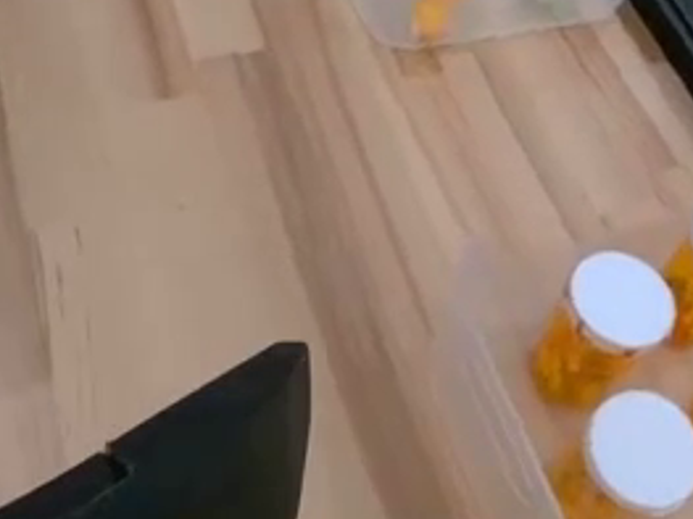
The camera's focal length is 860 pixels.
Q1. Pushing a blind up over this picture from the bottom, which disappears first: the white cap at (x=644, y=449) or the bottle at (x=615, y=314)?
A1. the white cap

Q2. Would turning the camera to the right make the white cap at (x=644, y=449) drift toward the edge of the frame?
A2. no

